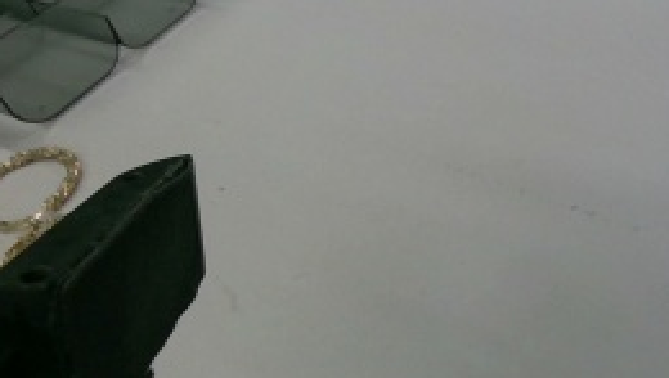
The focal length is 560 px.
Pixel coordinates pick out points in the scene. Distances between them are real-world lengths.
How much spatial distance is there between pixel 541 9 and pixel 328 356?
19.7cm

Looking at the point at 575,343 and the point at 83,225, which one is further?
the point at 575,343

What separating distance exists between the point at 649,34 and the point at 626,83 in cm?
3.9

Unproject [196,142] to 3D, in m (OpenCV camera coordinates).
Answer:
(-0.057, -0.020, 0.241)

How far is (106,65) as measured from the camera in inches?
11.15

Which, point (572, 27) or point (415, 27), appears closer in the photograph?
point (572, 27)

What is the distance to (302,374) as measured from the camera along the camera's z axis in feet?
0.538

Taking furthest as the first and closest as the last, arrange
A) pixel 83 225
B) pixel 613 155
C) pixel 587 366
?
pixel 613 155 > pixel 587 366 > pixel 83 225

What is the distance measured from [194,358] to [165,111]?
0.124m

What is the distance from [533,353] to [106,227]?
4.82 inches

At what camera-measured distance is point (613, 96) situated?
0.697 ft

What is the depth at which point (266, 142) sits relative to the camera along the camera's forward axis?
232 millimetres

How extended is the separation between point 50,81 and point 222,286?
0.140 metres

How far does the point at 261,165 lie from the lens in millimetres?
224

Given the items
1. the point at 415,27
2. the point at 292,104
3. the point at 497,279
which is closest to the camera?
the point at 497,279

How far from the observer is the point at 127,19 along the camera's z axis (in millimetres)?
282

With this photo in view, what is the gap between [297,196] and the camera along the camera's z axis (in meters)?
0.209

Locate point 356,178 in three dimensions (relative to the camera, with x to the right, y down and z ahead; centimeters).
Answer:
(0.9, -0.4, 20.9)

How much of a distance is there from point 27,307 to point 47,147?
21.5 centimetres

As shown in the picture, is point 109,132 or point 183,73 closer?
point 109,132

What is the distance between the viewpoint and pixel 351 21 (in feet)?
0.926

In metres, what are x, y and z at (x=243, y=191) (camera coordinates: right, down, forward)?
(-0.034, 0.000, 0.216)

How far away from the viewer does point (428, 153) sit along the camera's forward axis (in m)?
0.211
